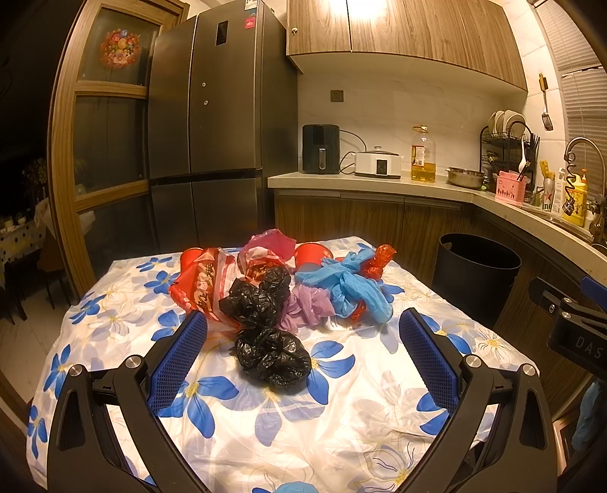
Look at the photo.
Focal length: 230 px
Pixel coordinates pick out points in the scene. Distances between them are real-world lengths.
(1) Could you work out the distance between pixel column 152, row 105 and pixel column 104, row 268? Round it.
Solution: 93 centimeters
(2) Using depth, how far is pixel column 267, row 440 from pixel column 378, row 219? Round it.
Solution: 98 centimeters
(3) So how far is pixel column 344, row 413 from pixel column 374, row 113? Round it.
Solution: 158 centimeters
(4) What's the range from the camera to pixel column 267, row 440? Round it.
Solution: 16 centimeters
